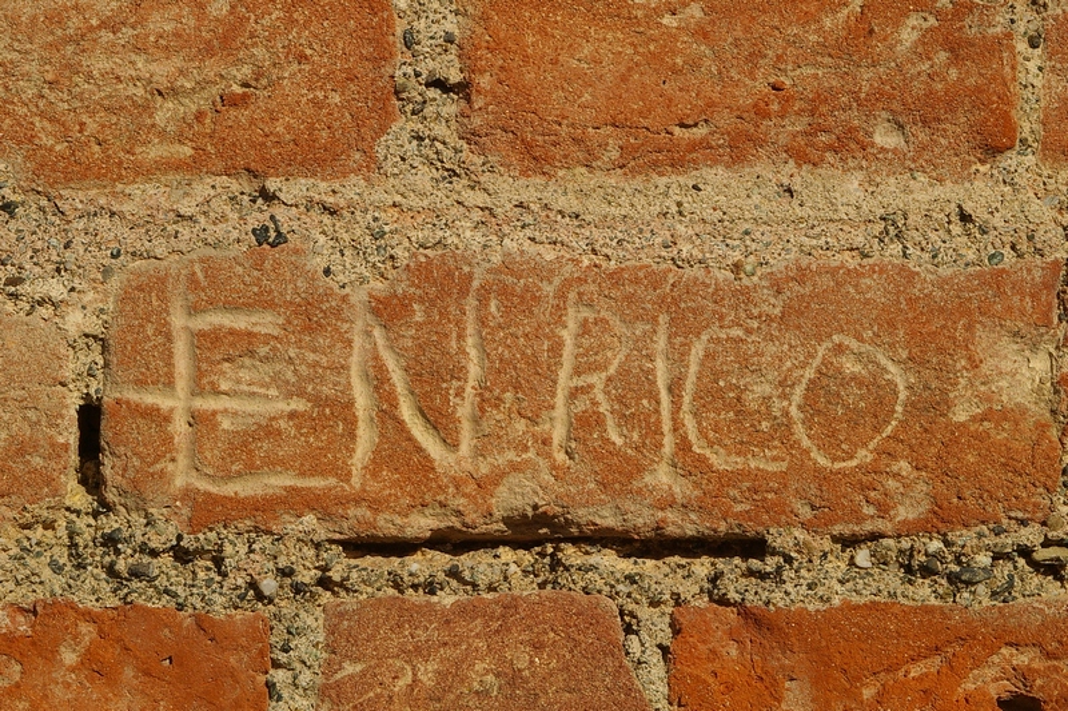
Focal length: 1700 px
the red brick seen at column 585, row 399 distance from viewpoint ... 42.4 cm
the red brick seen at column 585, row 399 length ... 23.5 cm
